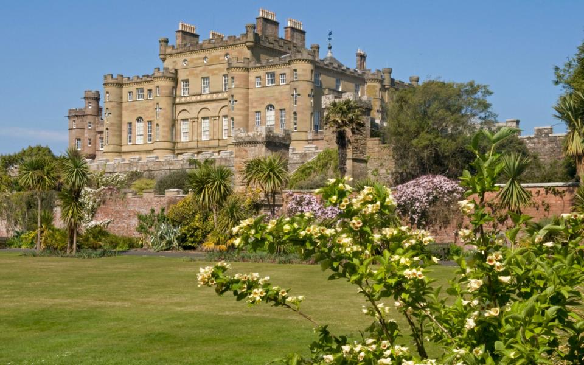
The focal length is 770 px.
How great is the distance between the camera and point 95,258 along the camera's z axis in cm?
3434

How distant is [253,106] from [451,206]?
37.1 metres

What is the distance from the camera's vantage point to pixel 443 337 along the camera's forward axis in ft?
24.4

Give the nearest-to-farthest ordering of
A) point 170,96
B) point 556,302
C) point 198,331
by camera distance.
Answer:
1. point 556,302
2. point 198,331
3. point 170,96

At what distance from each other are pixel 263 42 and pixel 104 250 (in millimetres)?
40101

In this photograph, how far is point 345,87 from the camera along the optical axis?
72.4 metres

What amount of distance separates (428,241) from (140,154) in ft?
240

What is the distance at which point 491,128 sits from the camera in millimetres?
43531

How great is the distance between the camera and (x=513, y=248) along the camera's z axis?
683 centimetres

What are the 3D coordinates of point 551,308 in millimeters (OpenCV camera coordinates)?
(2040, 993, 6062)

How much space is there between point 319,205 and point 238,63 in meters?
34.6

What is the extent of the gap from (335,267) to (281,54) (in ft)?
226

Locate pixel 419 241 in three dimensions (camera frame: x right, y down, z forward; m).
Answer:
(1.21, 0.56, 7.34)

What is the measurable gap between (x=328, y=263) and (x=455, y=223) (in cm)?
2914

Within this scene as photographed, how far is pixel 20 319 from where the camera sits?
15.5m

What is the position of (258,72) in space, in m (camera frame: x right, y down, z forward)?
(-3.04, -9.94, 69.38)

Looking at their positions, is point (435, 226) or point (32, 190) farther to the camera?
point (32, 190)

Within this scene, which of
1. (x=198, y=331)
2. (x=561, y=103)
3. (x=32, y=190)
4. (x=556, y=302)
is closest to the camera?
(x=556, y=302)

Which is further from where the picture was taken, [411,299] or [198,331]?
[198,331]

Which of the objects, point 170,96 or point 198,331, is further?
point 170,96

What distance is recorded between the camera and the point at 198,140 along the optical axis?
75.1m

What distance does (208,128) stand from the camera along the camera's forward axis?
7500cm

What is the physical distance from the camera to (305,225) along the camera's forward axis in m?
7.02
